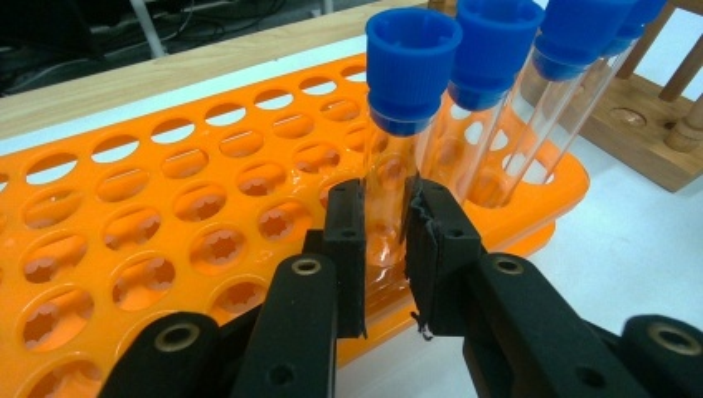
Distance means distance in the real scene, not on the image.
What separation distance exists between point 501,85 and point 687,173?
0.185 m

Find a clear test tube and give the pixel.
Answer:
(398, 150)

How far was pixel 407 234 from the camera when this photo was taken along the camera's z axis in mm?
89

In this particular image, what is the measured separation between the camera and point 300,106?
15.9 cm

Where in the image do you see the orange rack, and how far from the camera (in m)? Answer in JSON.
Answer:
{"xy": [125, 216], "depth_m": 0.121}

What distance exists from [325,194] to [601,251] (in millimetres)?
135

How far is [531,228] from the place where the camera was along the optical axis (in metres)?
0.127

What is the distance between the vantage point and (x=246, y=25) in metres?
1.715

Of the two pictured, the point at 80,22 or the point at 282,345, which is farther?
the point at 80,22

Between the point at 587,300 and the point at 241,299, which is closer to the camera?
the point at 241,299

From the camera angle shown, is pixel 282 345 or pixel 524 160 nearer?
pixel 282 345

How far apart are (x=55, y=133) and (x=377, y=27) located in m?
0.256

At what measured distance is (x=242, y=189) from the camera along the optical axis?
0.130m

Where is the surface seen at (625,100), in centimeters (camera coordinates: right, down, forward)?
(17.0, -6.2, 22.1)

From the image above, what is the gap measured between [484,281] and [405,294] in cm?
3.1

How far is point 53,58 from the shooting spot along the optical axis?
1.501 m

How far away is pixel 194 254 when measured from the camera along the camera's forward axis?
0.366 ft

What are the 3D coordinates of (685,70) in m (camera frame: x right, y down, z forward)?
(0.193, -0.075, 0.207)

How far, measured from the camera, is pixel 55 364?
9.0 cm
